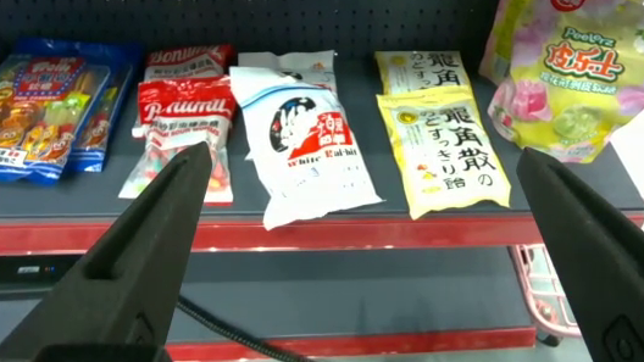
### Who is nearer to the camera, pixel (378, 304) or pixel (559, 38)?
pixel (559, 38)

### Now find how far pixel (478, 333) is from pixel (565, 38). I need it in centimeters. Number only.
52.2

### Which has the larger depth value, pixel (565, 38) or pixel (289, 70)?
pixel (289, 70)

